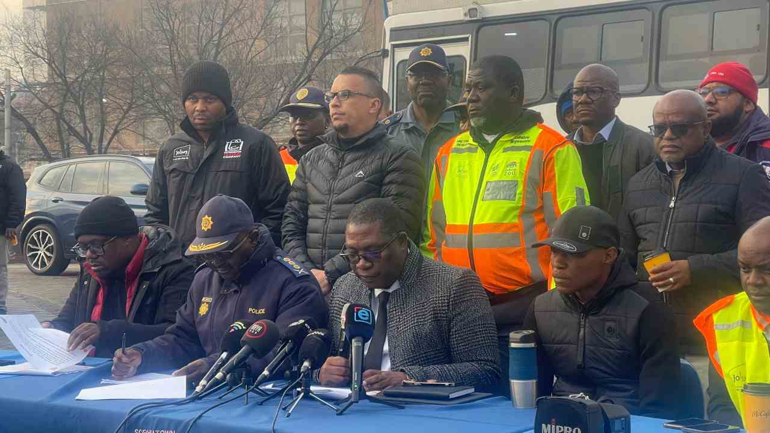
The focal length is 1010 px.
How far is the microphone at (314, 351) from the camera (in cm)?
403.5
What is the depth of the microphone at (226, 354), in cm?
415.2
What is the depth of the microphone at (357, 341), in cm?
387.9
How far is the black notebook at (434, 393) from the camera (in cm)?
396.5
